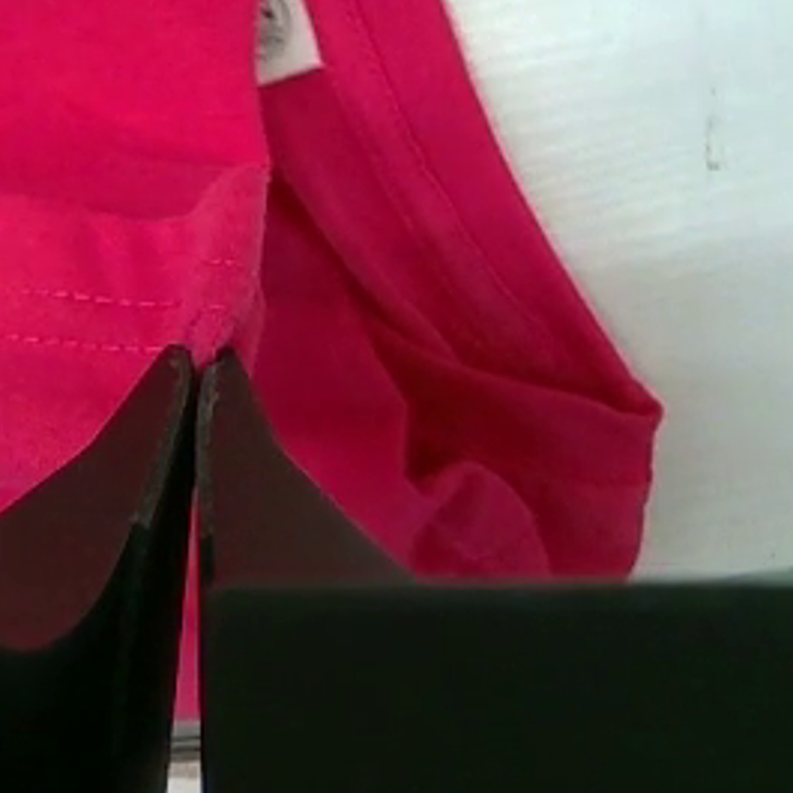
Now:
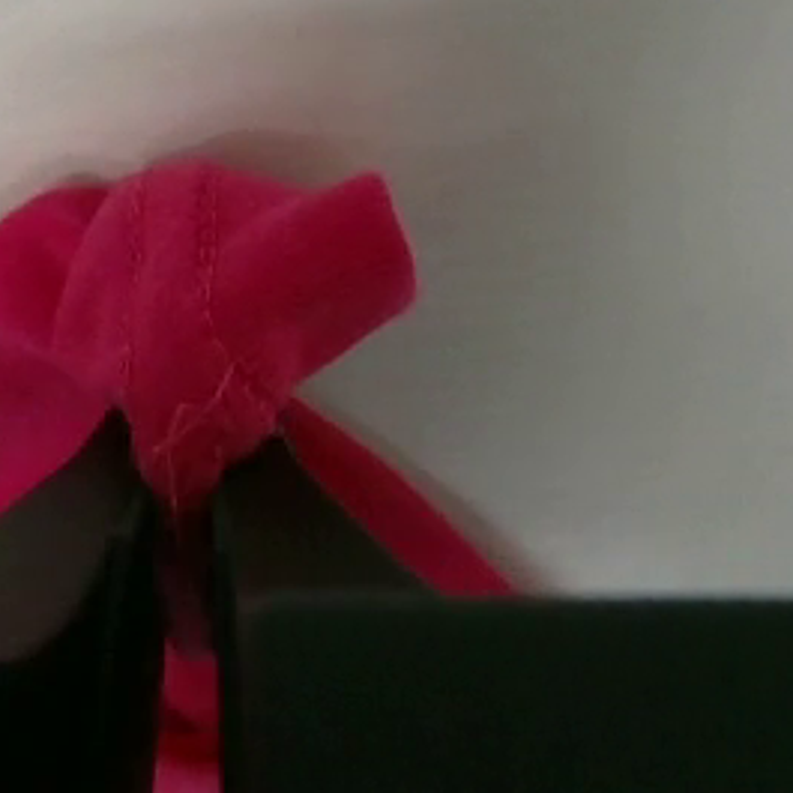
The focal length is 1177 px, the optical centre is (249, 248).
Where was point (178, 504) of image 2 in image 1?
on the gripper
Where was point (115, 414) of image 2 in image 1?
on the gripper
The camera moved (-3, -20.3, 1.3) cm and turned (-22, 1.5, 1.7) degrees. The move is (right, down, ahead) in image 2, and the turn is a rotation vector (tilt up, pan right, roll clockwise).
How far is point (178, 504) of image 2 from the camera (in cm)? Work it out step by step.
In image 1: it moves with the camera, so can't triangulate
Depth ≈ 9.8 cm
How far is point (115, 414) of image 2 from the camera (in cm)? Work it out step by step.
In image 1: it moves with the camera, so can't triangulate
Depth ≈ 12.1 cm
